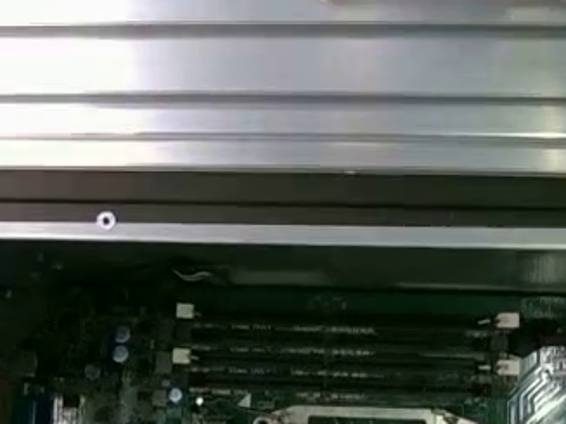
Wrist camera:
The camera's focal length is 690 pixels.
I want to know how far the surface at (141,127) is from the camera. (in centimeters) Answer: Approx. 36.1cm
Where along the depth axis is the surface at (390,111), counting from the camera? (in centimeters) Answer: Approx. 35.8cm
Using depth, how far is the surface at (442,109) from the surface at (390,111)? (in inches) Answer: Approx. 1.0in
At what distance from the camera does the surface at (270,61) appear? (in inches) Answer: Approx. 14.4in
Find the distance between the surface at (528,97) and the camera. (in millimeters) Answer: Approx. 356mm
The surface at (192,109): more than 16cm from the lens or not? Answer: Yes
